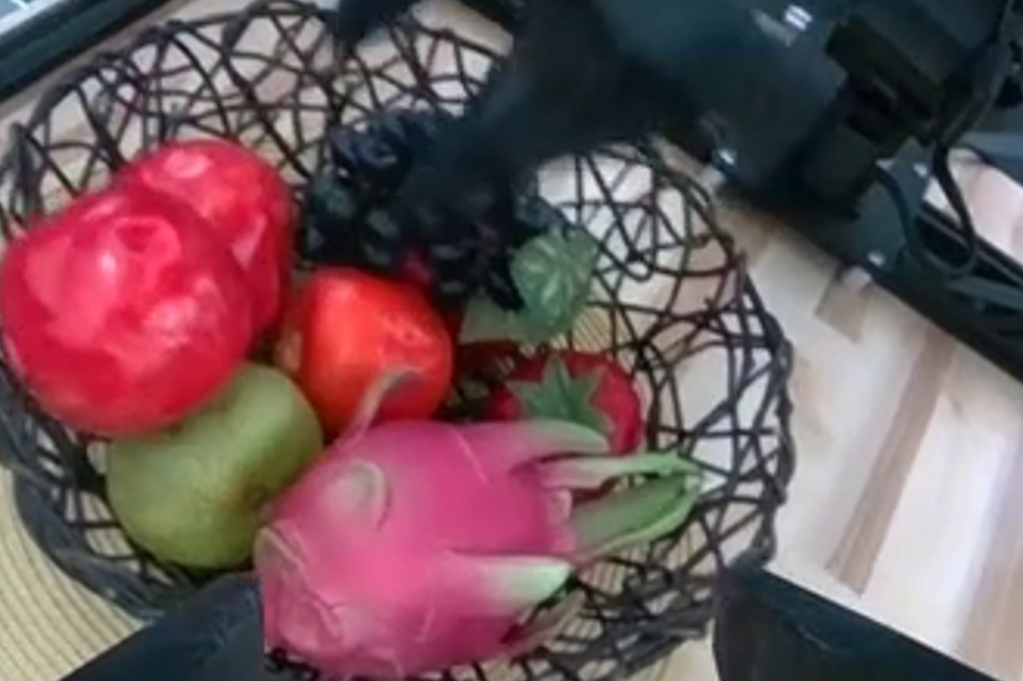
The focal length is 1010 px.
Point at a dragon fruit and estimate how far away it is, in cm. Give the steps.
Pixel: (427, 536)
Opposite edges: (478, 424), (478, 660)
Size in the image = 660 - 424 = 236 px
Physical size ~ 7.9 cm
Depth = focal length * physical size / size in the image = 1010 * 7.9 / 236 = 33.8 cm
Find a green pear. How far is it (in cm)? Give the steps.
Pixel: (197, 474)
Opposite edges: (127, 531), (316, 422)
Size in the image = sqrt((316 - 127)**2 + (531 - 422)**2) = 218 px
Physical size ~ 7.8 cm
Depth = focal length * physical size / size in the image = 1010 * 7.8 / 218 = 36.1 cm
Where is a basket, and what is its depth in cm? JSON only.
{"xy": [234, 76], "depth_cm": 42.8}
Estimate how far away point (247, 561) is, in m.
0.372
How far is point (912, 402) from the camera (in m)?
0.578
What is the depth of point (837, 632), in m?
0.087
